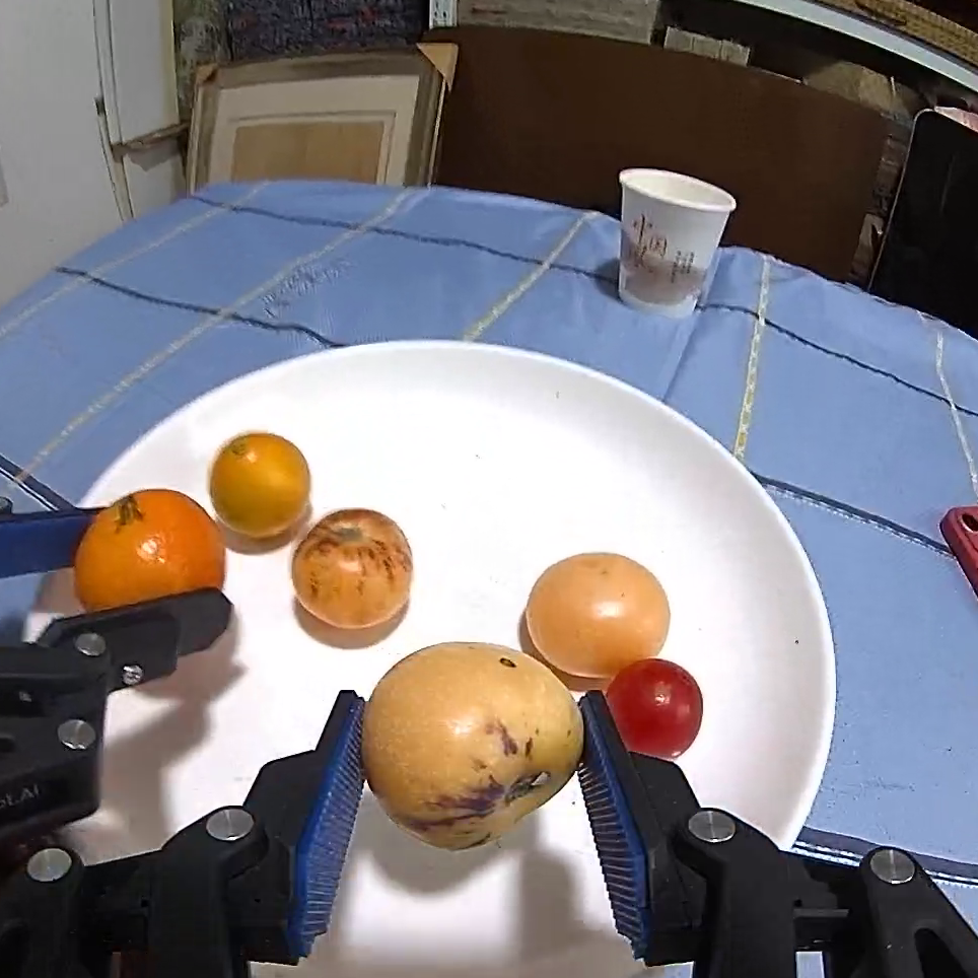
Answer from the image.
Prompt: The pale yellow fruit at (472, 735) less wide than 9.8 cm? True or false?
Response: True.

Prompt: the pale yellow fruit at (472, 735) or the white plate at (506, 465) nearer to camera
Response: pale yellow fruit

